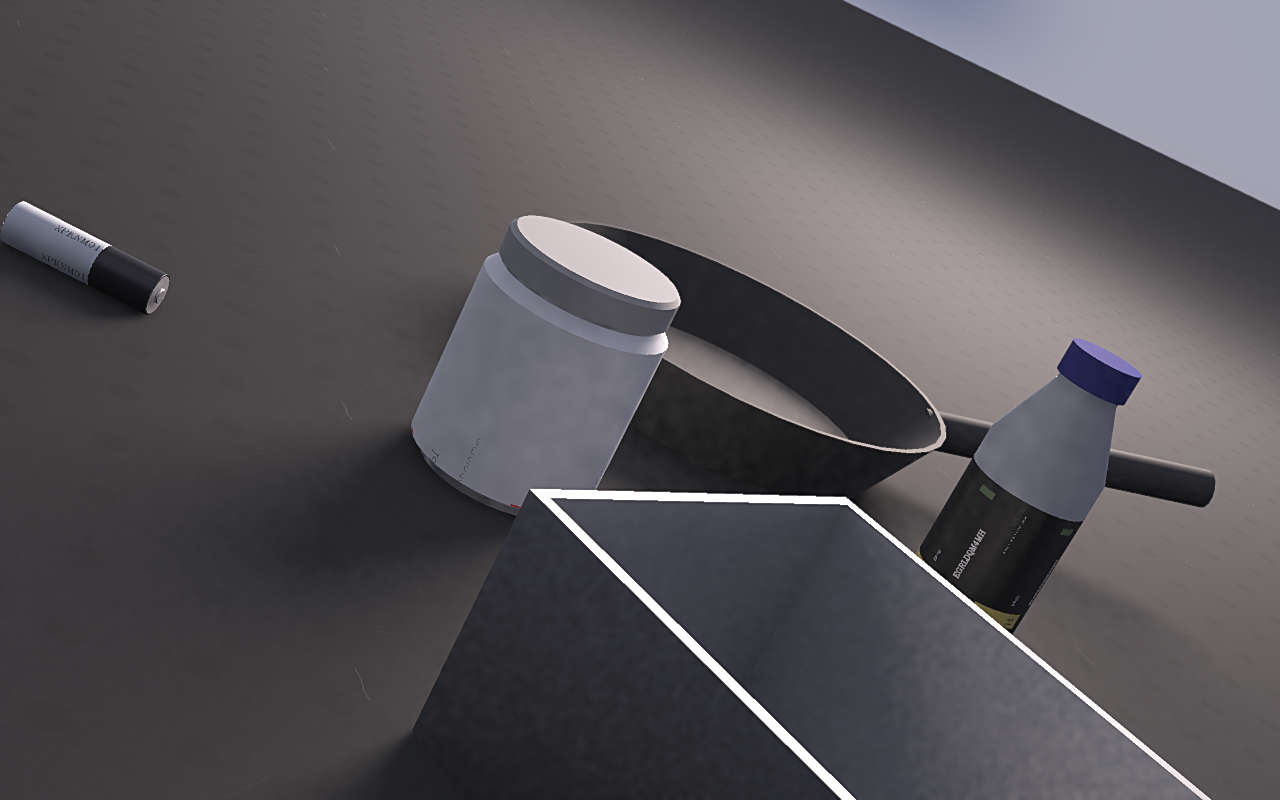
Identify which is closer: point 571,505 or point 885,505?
point 571,505

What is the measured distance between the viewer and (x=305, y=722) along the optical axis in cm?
44.4

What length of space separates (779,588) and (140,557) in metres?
0.210

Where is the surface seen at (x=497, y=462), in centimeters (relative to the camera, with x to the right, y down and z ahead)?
(-5.5, 2.4, 60.7)

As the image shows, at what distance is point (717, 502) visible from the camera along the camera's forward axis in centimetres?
49.1

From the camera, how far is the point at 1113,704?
2.393ft

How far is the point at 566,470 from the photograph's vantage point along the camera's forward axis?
0.615 meters

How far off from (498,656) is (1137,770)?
19.1cm

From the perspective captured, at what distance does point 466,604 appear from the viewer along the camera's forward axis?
1.783 feet

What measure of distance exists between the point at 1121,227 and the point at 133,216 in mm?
2233

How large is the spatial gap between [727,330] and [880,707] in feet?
1.456

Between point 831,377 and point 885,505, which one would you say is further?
point 831,377

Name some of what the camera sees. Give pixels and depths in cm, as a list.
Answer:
- bottle (1031, 486): 62.0 cm
- jar (544, 364): 59.3 cm

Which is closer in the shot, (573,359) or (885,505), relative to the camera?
(573,359)

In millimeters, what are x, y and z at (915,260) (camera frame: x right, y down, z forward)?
(264, -134, 1523)

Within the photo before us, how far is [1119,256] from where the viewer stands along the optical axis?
230.0cm

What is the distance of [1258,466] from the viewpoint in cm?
137.9

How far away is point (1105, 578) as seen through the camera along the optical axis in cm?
89.4
